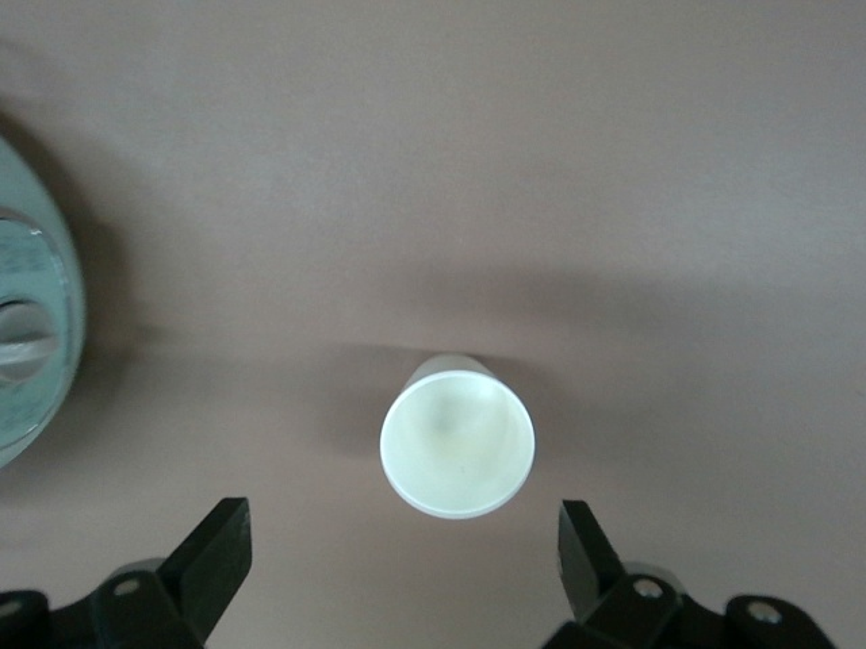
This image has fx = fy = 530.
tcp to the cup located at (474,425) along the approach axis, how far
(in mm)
roughly 178 millimetres
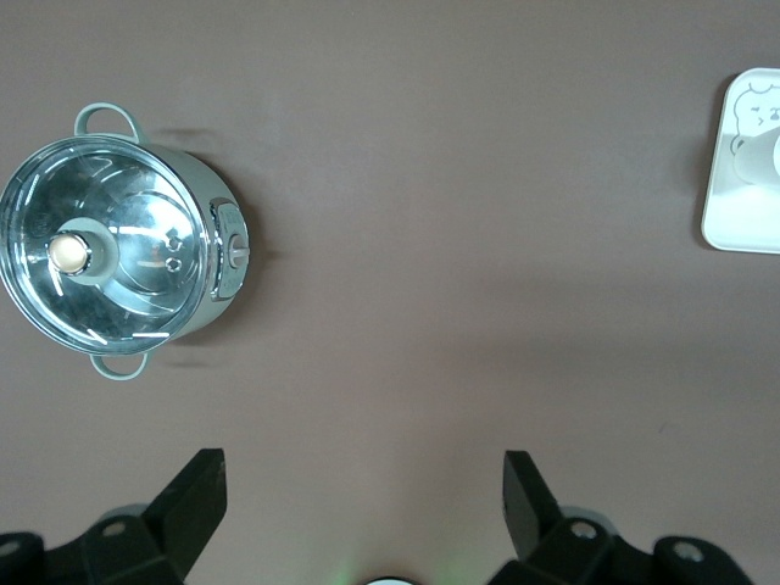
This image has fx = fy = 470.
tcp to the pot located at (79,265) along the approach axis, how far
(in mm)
roughly 301 millimetres
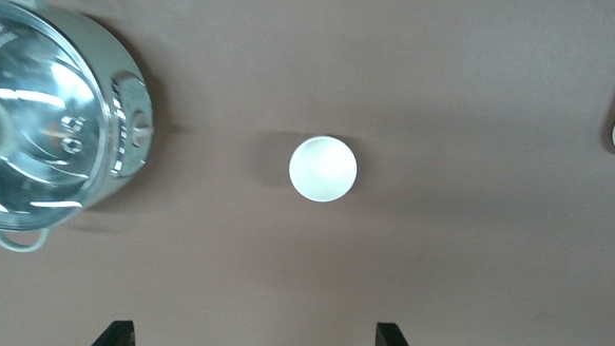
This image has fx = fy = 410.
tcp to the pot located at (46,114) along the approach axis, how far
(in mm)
roughly 335 millimetres
